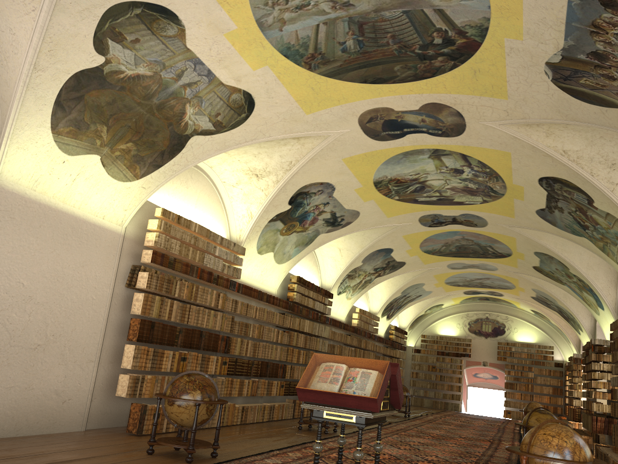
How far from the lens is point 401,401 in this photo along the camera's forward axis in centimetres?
903

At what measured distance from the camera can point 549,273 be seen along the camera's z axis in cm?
2241

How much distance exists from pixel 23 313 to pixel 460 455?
10501 millimetres

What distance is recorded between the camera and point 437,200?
1750cm

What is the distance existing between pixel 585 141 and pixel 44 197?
34.9 feet

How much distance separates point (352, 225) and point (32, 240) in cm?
1148

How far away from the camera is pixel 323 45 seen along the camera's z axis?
972 cm

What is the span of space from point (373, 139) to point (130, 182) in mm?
5902

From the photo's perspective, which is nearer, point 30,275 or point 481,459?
point 30,275

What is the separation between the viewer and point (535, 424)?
12949 mm

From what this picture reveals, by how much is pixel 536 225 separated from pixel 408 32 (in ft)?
33.5

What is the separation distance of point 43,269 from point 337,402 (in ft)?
19.0

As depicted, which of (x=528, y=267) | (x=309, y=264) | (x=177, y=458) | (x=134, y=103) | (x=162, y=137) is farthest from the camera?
(x=528, y=267)

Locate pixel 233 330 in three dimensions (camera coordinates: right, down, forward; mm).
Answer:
(-2102, 2441, 14850)

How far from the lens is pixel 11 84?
844 centimetres

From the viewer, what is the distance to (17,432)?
30.2 ft

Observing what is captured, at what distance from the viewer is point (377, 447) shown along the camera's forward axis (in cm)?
874

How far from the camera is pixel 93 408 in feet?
35.9

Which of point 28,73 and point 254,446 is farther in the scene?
point 254,446

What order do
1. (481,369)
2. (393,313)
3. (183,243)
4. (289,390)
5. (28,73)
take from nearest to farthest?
1. (28,73)
2. (183,243)
3. (289,390)
4. (393,313)
5. (481,369)

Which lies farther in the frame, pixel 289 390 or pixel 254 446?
pixel 289 390

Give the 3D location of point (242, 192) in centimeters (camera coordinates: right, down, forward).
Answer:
(-186, -141, 1505)

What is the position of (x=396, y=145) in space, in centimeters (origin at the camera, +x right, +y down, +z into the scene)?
(223, -248, 1366)
